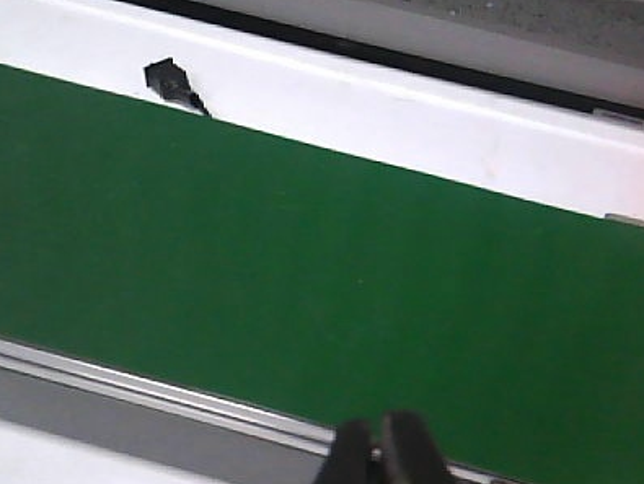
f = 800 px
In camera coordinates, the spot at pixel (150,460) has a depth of 355 mm.
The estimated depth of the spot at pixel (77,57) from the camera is 541 mm.
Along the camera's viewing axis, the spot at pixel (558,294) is 346 mm out.
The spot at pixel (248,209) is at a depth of 366 mm.
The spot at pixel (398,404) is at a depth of 305 mm.
